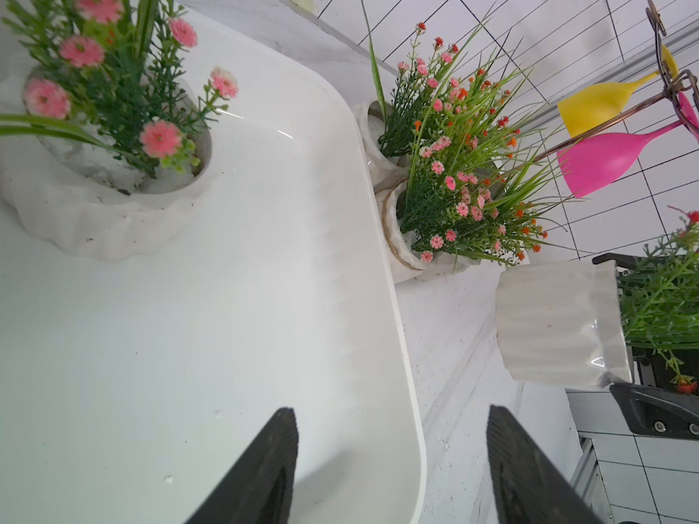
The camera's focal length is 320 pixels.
Still short of the potted gypsophila seen at [105, 173] after the jaws advance 20 centimetres straight ahead?
no

Is the white flower pot seen at [562, 346] beyond where the jaws end up after a 8 centimetres advance along their pointing direction?
yes

Tell me the sideways distance I'd have to cover to line up with the white flower pot seen at [562, 346]. Measure in cm. No need to be exact. Say it as you would aloud.
twelve centimetres to the right

The potted gypsophila seen at [105, 173]: left or right of the hand?
left

In the wrist image, what vertical offset does the potted gypsophila seen at [105, 173] have from the end effector's pointing axis, in cm? No need to be exact. Say it as you would aloud.
five centimetres up

